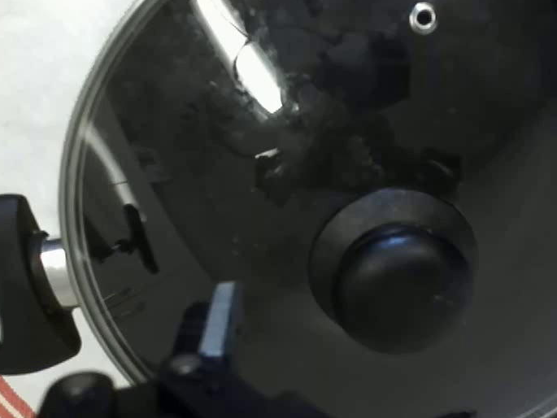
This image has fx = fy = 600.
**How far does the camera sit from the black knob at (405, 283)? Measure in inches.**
7.6 in

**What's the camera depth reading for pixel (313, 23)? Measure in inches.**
7.7 in

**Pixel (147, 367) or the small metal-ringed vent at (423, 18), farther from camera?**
pixel (147, 367)

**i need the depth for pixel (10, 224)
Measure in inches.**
9.7 in

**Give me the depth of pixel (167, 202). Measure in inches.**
8.8 in

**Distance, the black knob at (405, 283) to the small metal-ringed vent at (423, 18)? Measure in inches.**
3.4 in

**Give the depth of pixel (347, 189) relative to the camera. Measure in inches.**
8.2 in

